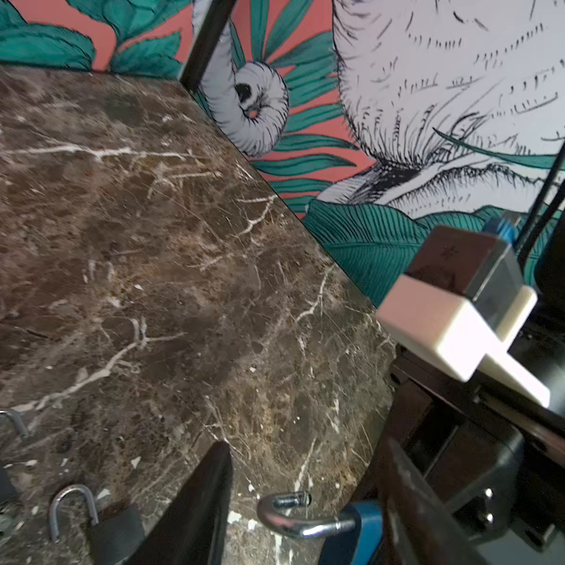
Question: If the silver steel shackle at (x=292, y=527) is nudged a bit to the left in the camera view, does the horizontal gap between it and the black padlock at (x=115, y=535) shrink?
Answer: yes

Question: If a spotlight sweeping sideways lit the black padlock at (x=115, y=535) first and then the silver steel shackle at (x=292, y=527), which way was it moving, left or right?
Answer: right

